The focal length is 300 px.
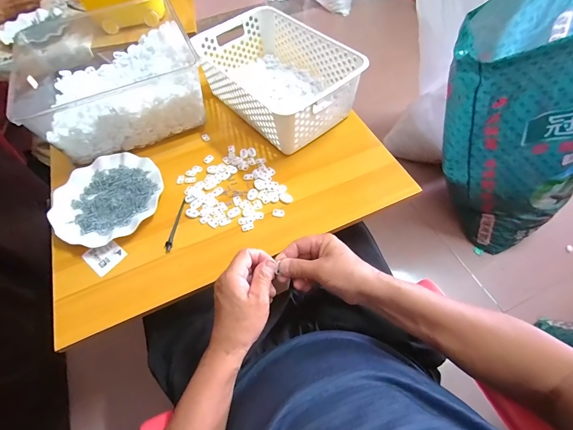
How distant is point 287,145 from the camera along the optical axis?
1.777ft

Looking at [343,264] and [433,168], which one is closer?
[343,264]

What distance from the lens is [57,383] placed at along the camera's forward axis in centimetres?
77.6

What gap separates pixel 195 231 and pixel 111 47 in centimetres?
71.1

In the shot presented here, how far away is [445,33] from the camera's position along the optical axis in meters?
0.873

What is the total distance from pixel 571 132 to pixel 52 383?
1392 millimetres

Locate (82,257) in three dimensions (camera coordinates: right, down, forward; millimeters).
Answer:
(-326, 67, 482)

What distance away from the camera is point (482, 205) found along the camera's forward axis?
89.7 centimetres

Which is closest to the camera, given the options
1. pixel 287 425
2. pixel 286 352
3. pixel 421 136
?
pixel 287 425

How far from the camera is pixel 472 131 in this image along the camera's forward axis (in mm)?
746

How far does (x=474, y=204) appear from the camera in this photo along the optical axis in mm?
911

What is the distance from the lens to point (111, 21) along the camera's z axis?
819 millimetres

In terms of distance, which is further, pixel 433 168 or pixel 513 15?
pixel 433 168

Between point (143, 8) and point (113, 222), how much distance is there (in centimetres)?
65.7

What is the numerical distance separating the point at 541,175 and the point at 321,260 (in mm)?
739

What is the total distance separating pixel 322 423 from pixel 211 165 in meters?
0.439

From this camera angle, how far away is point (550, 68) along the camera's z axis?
1.940 ft

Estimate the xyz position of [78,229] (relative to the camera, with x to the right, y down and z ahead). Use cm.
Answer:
(-33.9, 2.3, 49.3)

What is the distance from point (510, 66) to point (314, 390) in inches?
27.17

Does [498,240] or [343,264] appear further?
[498,240]

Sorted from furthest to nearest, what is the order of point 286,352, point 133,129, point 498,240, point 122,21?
1. point 498,240
2. point 122,21
3. point 133,129
4. point 286,352

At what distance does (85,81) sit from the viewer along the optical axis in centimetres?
65.2

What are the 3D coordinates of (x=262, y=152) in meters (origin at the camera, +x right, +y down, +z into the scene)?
(-0.046, -0.120, 0.578)
